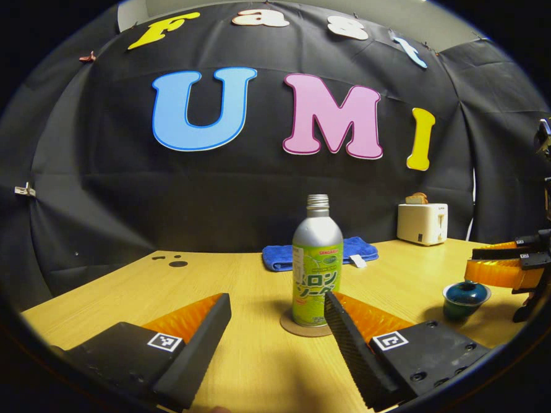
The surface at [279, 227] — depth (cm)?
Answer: About 50.3 cm from the camera.
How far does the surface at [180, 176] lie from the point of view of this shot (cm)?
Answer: I'd estimate 46.6 cm.
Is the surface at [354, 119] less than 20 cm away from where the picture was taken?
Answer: no
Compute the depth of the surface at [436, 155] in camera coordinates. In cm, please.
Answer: 52.7 cm from the camera.
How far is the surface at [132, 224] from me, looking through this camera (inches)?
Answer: 17.5 in, roughly.
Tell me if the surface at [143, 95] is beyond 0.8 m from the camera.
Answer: no
